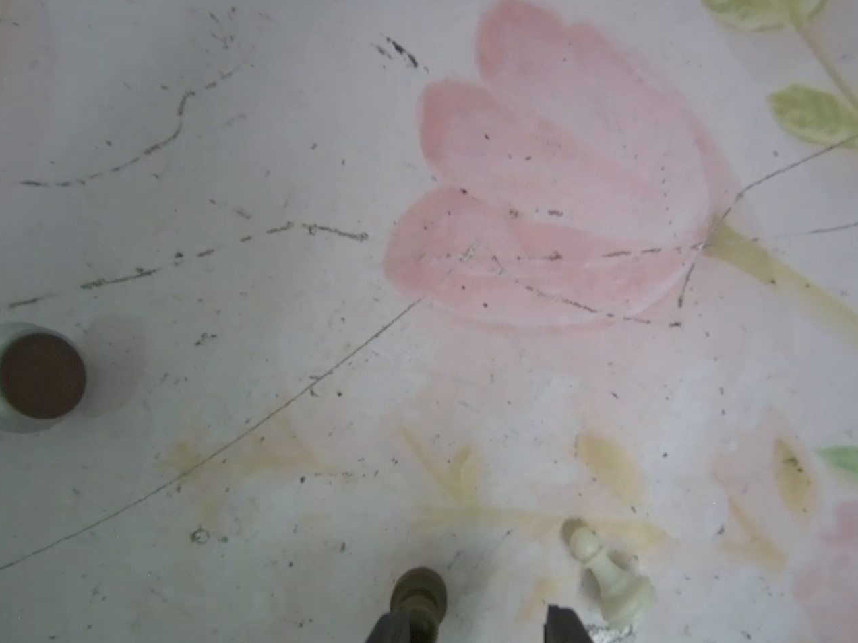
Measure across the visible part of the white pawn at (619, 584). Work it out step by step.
True size ~ 2.8 cm
Opposite edges: (593, 532), (636, 618)
Size in pixels = sqrt((636 - 593)**2 + (618 - 532)**2) = 96 px
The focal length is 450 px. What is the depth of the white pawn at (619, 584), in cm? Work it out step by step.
Depth = focal length * true size / size in pixels = 450 * 2.8 / 96 = 13.1 cm
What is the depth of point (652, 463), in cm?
13.6
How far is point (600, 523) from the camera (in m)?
0.133
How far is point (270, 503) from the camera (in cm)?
12.6
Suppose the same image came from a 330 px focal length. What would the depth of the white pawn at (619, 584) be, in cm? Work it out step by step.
Depth = focal length * true size / size in pixels = 330 * 2.8 / 96 = 9.6 cm
